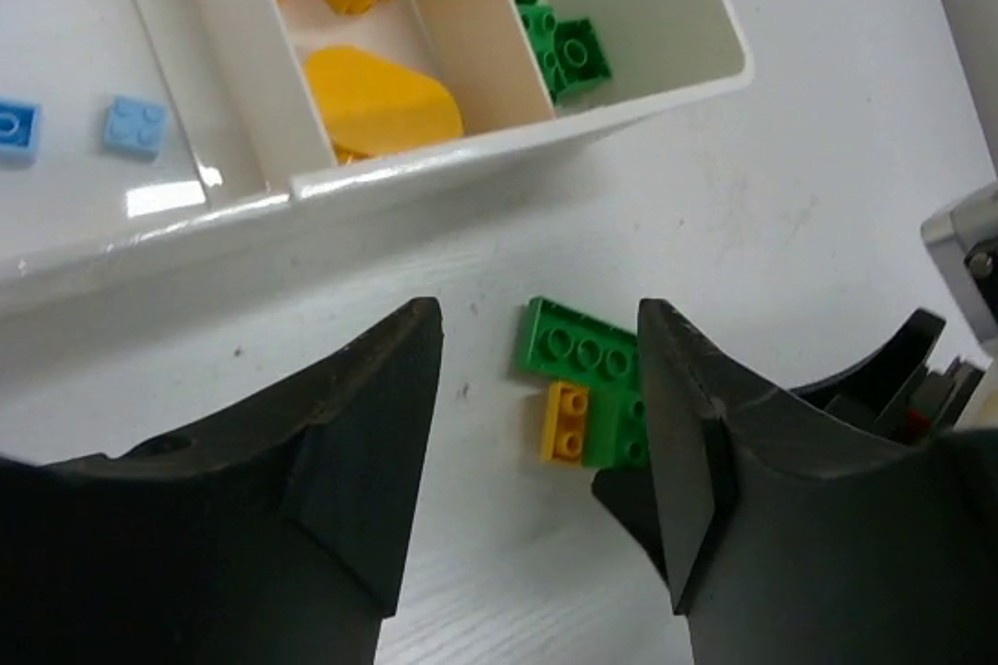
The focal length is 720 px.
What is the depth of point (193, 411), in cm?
23.3
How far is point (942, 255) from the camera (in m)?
0.186
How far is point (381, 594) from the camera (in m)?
0.105
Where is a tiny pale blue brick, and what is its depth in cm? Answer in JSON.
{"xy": [136, 125], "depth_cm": 23.2}
